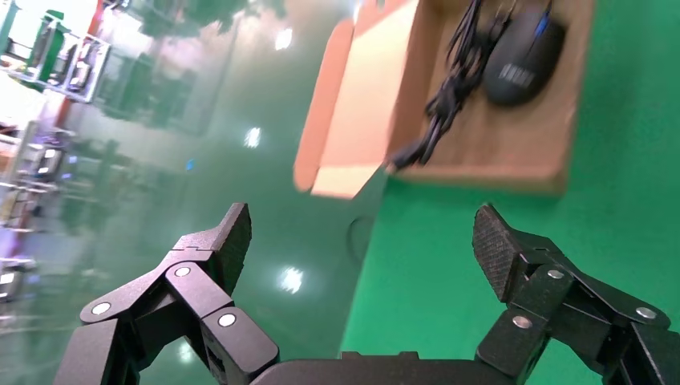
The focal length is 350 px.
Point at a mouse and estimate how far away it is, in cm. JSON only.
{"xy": [528, 50], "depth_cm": 35.5}
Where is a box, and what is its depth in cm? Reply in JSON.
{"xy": [503, 148], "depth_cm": 37.5}
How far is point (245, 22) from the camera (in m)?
2.487
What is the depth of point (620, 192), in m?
0.301
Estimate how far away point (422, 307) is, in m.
0.405
